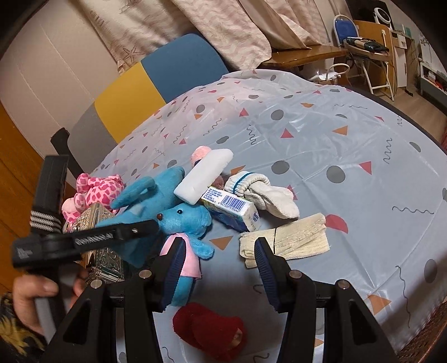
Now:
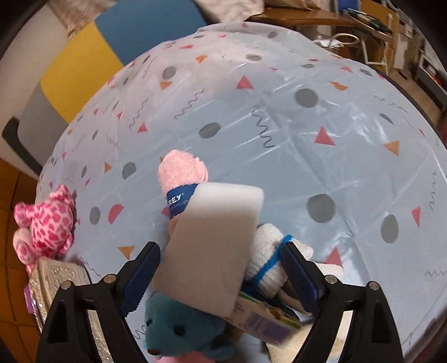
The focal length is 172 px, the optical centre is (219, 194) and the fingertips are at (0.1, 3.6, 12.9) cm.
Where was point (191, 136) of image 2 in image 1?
[212, 144]
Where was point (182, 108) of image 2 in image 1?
[208, 129]
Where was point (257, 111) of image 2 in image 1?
[249, 127]
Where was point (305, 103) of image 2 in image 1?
[276, 118]
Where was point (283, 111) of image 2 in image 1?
[263, 125]
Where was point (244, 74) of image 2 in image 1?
[243, 107]
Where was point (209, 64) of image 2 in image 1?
[225, 103]
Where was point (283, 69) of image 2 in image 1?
[270, 101]
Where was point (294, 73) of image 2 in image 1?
[275, 102]
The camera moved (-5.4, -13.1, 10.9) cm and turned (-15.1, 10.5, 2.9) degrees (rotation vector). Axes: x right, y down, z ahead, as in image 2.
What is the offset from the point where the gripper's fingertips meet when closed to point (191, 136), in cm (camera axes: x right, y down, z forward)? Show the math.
Same point in image 1: (212, 144)
Lens distortion: small
Without the rotation = (212, 144) rotated by (15.1, -10.5, -2.9) degrees = (172, 88)
Parallax in y = 88 - 136 = -48 px
Pixels from centre = 88 - 194 = -106 px
Depth = (focal length · move down - pixels from centre · move ahead) / parallax = (172 · (-13.1) - (-106) · 10.9) / (-48) = (-2253.2 - (-1155.4)) / (-48) = -1097.8 / (-48) = 22.9 cm
Right of the camera ≈ -4.0 cm
Down from the camera ≈ -8.2 cm
From the fingertips = (right, down, depth) - fingertips = (-4.0, -8.2, 22.9) - (0.1, 3.6, 12.9) = (-4.1, -11.8, 10.0) cm
Between the fingers? no
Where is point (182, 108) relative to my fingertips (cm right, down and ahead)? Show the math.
Same point in image 1: (208, 129)
Lens distortion: too large to triangulate
Estimated depth ≈ 24.1 cm
Right of the camera ≈ -5.9 cm
Down from the camera ≈ -13.6 cm
From the fingertips = (right, down, depth) - fingertips = (-5.9, -13.6, 24.1) - (0.1, 3.6, 12.9) = (-6.0, -17.2, 11.2) cm
Between the fingers? no
